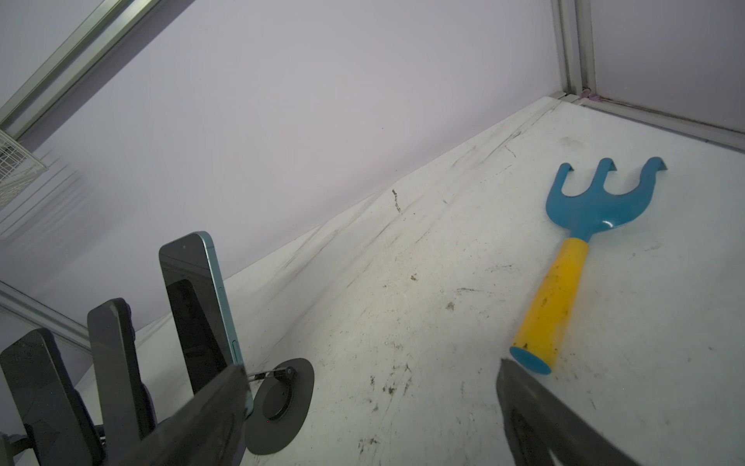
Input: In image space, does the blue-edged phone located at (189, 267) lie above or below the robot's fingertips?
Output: The blue-edged phone located at (189, 267) appears above the robot's fingertips in the image.
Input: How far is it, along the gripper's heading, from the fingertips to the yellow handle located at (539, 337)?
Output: Approx. 6.1 centimeters.
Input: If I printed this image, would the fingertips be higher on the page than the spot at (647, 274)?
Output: No.
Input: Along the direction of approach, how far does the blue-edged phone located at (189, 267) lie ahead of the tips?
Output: 11.7 centimeters in the pointing direction.
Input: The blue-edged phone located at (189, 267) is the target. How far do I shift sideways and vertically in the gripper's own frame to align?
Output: The in-plane displacement from the gripper axis to the blue-edged phone located at (189, 267) amounts to 15.0 centimeters left and 3.8 centimeters down.
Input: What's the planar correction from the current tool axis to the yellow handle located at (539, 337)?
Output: To line the gripper up with the yellow handle located at (539, 337) in its own frame, it should move 11.1 centimeters right and 4.8 centimeters down.
